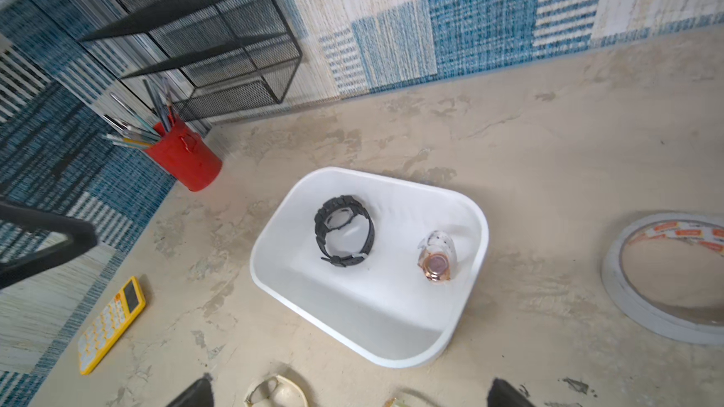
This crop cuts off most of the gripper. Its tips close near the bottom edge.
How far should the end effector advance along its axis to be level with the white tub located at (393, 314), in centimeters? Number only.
17.7
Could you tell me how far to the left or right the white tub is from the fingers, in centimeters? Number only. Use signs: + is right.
+4.4
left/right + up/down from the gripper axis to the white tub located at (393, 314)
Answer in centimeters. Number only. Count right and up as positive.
(+4.4, -11.5)
